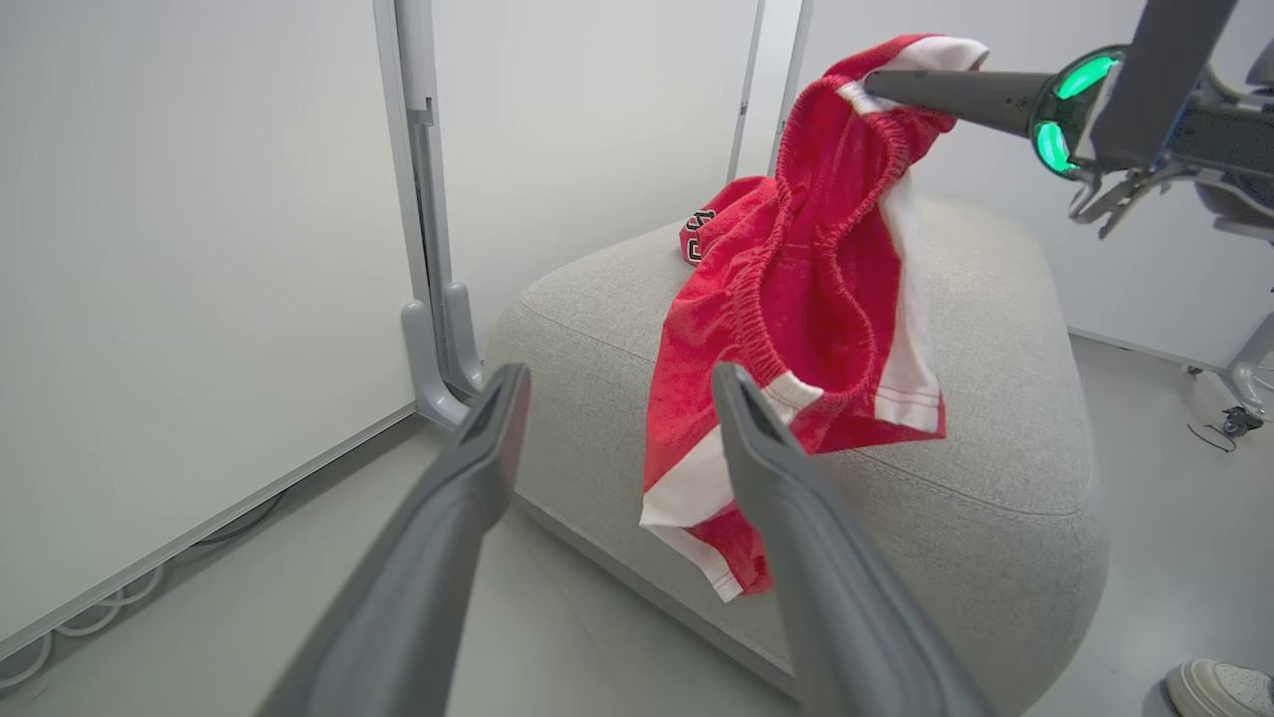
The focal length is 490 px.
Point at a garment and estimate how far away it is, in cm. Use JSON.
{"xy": [798, 305], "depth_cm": 25.1}
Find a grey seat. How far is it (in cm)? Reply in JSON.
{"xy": [975, 501], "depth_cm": 30.2}
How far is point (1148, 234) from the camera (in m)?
1.031
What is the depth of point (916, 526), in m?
0.309
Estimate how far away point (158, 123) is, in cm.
39.6
